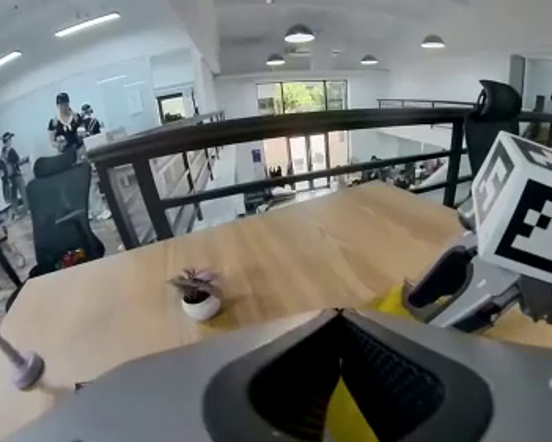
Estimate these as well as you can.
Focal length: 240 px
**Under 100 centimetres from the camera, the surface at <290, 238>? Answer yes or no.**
yes

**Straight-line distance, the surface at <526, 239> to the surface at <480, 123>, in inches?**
39.4 inches

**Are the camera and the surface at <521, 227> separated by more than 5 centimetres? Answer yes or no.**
yes

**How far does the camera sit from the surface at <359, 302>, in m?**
0.368 metres

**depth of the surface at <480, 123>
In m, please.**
0.687 metres

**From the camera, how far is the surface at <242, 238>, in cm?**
62.4 centimetres

